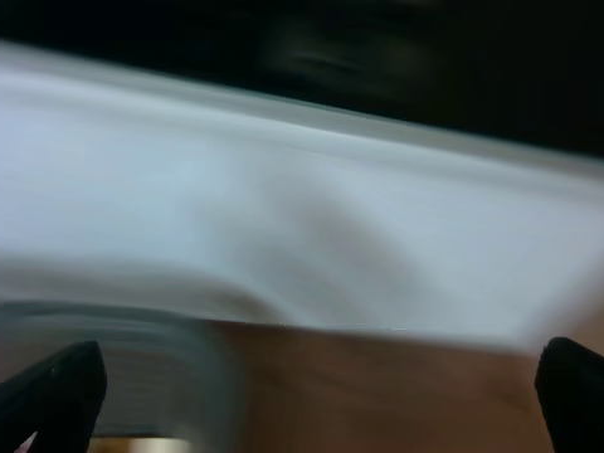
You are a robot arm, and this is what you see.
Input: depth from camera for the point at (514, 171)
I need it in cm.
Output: Approx. 44.8 centimeters
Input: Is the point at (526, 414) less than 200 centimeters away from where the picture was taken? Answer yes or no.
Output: Yes
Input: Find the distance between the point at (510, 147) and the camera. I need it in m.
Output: Approx. 0.457 meters
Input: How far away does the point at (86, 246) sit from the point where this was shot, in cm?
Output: Approx. 53.9 centimeters
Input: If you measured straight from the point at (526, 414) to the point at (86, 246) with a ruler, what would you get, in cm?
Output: Approx. 71.9 centimeters
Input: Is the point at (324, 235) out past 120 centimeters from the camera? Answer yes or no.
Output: No
